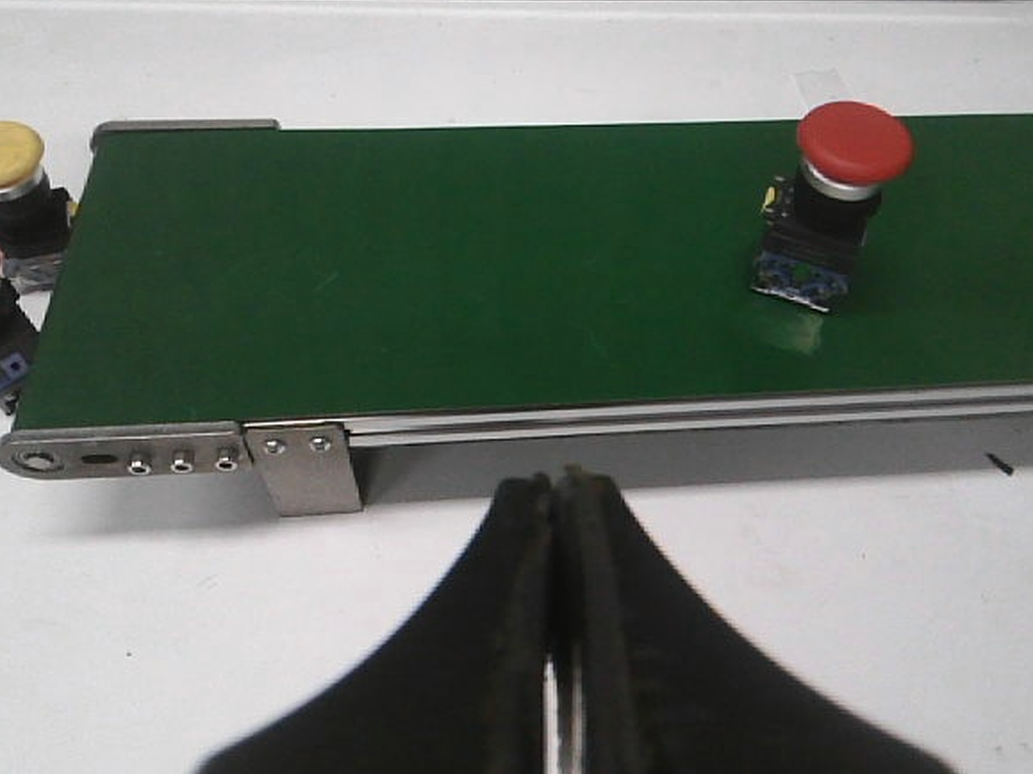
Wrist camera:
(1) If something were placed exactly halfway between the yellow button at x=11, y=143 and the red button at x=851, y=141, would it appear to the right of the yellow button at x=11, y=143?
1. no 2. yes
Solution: 2
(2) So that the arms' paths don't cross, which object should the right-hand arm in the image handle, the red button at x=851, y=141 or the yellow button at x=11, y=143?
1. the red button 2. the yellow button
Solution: 1
